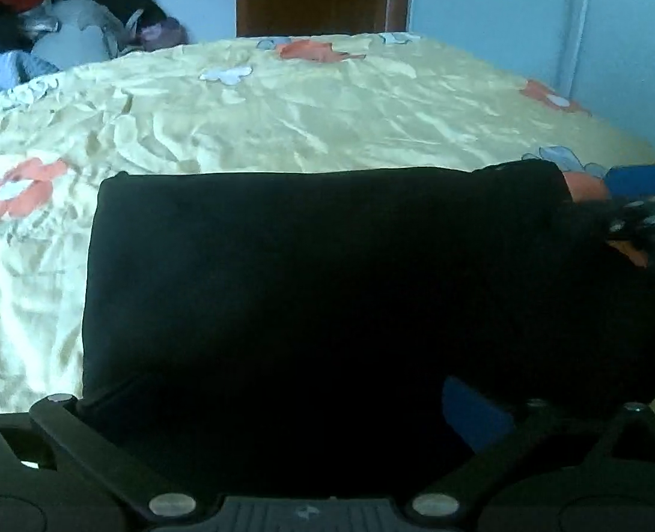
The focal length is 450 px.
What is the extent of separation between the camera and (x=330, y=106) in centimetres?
40.3

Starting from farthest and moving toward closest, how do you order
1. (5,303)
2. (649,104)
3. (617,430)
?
(649,104) > (5,303) > (617,430)

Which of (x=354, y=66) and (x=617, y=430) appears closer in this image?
(x=617, y=430)

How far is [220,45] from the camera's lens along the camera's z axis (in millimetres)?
592

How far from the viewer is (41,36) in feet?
4.597

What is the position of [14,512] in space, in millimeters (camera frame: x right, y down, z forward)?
(-47, 38, 48)

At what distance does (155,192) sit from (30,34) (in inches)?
73.02

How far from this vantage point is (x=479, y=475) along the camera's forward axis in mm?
68

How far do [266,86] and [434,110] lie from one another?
0.573 feet

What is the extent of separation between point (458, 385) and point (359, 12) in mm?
2738

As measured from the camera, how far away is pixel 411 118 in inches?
15.36

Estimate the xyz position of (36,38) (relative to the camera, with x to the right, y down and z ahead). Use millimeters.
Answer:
(-1192, -953, 1392)

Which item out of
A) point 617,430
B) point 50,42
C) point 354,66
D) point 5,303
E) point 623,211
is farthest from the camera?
point 50,42

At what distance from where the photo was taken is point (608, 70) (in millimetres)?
698

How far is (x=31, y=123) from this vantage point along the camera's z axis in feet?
1.264

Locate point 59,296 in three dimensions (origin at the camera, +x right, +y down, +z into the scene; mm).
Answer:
(-139, 16, 203)

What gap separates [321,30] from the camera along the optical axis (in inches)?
92.89

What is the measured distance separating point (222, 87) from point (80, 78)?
241mm

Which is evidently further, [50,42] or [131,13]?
[131,13]

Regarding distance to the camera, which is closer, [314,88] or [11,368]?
[11,368]

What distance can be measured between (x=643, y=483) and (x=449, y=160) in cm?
29.6

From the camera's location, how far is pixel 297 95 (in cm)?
42.2

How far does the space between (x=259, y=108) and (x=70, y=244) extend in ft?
0.732
